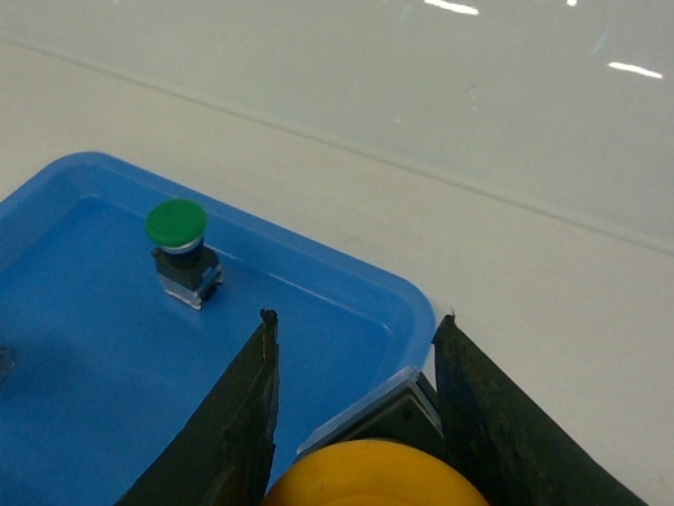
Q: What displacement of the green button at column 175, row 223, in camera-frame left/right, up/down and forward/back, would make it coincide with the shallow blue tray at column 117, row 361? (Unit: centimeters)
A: Left: 4.3 centimeters; down: 8.9 centimeters; forward: 2.0 centimeters
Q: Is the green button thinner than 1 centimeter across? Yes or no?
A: No
